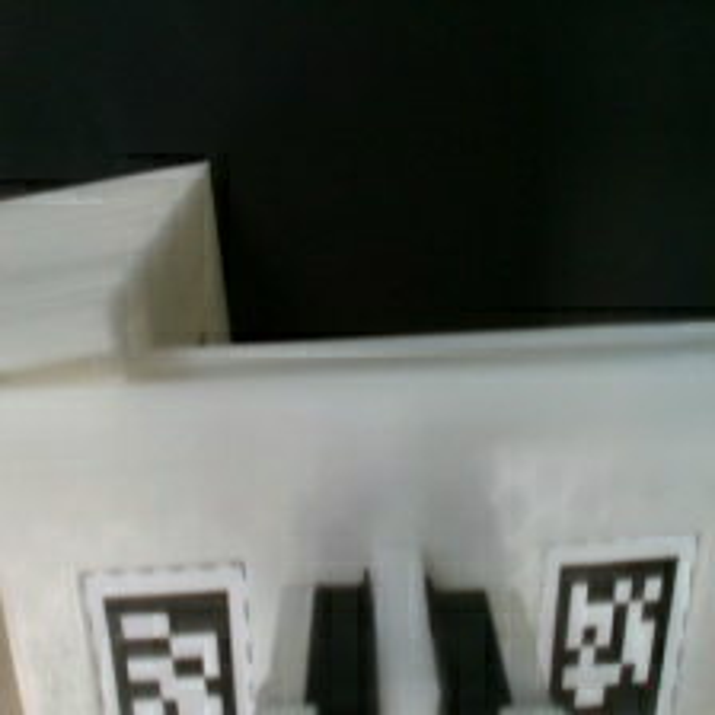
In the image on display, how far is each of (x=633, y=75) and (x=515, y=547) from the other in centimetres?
7.0

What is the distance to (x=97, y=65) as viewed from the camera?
0.383ft

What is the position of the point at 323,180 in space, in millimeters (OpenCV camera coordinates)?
(-10, -24, 124)

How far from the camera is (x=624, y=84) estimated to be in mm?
122

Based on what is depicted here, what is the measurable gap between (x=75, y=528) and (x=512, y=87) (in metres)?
0.112

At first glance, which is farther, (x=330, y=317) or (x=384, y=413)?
(x=330, y=317)

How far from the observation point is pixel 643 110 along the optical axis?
0.405 ft

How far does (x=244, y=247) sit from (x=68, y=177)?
0.138ft

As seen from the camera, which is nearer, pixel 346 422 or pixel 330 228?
pixel 346 422

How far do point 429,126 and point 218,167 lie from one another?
0.052 meters

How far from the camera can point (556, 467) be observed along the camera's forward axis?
0.350 feet

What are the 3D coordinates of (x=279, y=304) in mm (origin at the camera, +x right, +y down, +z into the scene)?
(-22, -7, 131)

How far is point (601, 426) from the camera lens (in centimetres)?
10.5

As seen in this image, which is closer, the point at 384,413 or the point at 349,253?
the point at 384,413

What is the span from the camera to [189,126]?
0.120 metres

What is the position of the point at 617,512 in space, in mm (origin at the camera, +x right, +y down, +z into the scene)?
(55, 20, 110)

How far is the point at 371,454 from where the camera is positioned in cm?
10.4

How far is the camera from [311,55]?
0.118 metres

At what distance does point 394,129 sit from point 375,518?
53mm

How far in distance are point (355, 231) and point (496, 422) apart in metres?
0.046

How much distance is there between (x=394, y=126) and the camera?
12.2 cm
